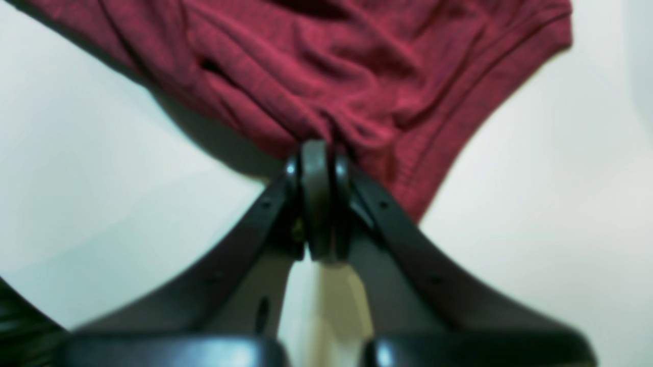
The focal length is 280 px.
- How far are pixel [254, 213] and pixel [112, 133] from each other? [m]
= 0.101
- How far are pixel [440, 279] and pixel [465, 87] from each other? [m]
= 0.125
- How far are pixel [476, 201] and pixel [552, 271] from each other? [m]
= 0.053
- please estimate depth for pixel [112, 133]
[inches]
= 5.2
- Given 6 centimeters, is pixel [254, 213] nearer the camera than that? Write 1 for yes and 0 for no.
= 0
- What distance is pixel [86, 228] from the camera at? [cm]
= 12.4
